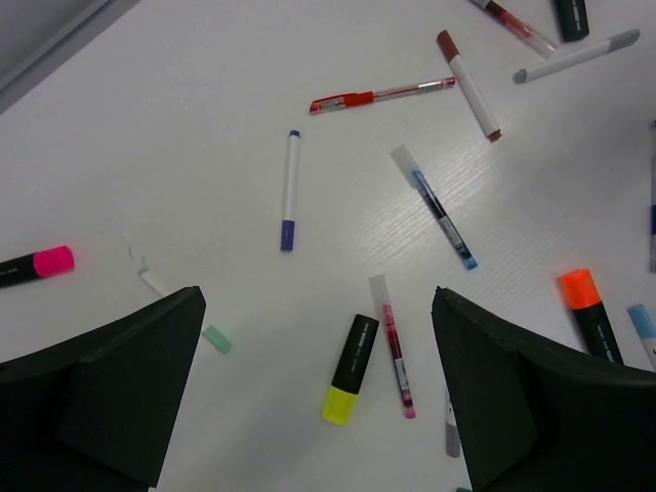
Operator: Which gripper side, left or right, should face the orange highlighter near (x=579, y=289) for a sideways push, as the camera sees it?
Robot: Right.
Operator: Printed on a clear overhead transparency and flipped over, which side of the yellow highlighter near (x=352, y=366) would the orange highlighter near (x=579, y=289) show up on, right or left?
Robot: Left.
